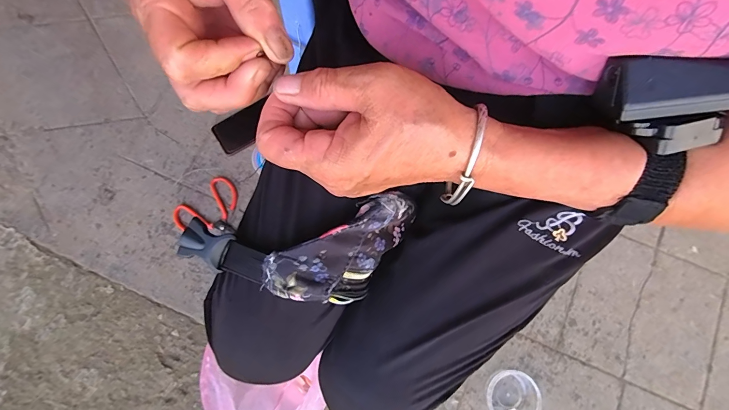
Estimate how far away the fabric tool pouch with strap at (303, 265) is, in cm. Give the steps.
Opposite edges: (176, 252), (412, 221)
Actual span: about 19.0 cm
Span in pixels = sqrt((412 - 176)^2 + (252 - 221)^2) = 238 px
Focal length: about 350 px
Distance from the camera = focal length * actual span / span in pixels = 350 * 19.0 / 238 = 27.9 cm
